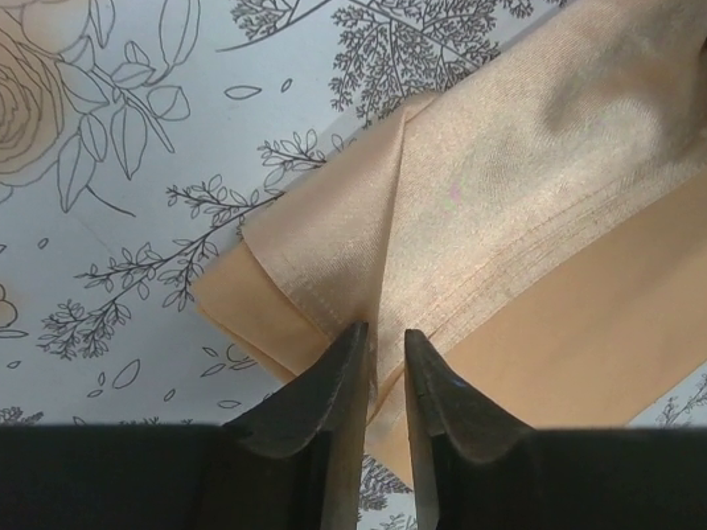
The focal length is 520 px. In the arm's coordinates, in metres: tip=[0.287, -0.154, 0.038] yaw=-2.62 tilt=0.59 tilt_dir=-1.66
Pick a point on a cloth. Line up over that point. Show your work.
Cloth: pixel (446, 225)
Spot straight below the gripper: (368, 316)
Error right in the picture ~ 0.026 m
Error up in the picture ~ 0.027 m
Picture right, in the arm's axes = (cos(yaw), sin(yaw)) = (cos(-2.62), sin(-2.62)) = (-0.867, -0.498)
Picture up, in the arm's axes = (-sin(yaw), cos(yaw)) = (0.498, -0.867)
Move = error right * picture right + error up * picture up = 0.026 * (-0.867, -0.498) + 0.027 * (0.498, -0.867) = (-0.009, -0.036) m
Goal = tip + move = (0.287, -0.154) + (-0.009, -0.036) = (0.278, -0.190) m
Distance to move = sqrt((-0.009)**2 + (-0.036)**2) = 0.037 m
Lined up before the move (within 0.02 m)? 0.037 >= 0.02, so no
